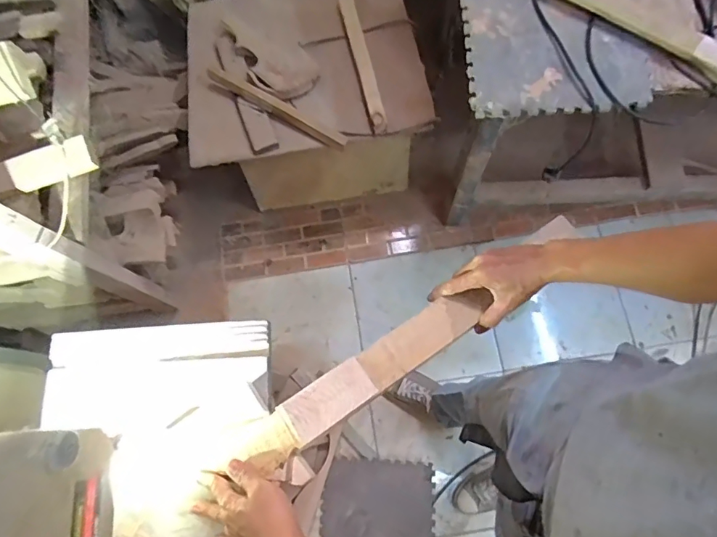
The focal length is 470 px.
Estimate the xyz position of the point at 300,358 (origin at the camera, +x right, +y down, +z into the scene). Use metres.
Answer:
(-0.171, 0.264, 1.365)

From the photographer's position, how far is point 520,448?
546mm

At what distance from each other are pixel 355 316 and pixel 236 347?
78.3 centimetres

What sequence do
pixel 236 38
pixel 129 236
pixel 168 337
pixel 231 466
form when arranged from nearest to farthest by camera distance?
pixel 231 466 < pixel 168 337 < pixel 129 236 < pixel 236 38

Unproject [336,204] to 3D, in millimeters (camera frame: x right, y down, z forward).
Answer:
(-70, -204, 1485)

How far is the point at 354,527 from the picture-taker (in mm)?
1194

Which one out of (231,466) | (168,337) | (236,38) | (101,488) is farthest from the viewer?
(236,38)

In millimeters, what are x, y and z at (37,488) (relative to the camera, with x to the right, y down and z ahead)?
(-253, 173, 369)

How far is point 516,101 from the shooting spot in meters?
0.790

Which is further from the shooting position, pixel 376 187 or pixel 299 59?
pixel 376 187

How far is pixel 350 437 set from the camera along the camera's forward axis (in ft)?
4.350

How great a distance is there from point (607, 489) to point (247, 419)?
1.353 ft

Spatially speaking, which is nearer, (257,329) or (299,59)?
(257,329)

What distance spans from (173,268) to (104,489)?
1.037 m

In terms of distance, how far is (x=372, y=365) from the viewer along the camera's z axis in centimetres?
60.3

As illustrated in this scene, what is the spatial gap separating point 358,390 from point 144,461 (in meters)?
0.299

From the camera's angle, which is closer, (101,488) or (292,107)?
(101,488)

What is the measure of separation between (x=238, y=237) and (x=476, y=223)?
2.480 ft

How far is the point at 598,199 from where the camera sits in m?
1.356

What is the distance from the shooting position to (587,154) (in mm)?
1710

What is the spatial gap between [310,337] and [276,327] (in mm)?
105

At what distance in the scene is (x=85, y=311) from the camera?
1311 mm

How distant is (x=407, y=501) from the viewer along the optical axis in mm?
1215
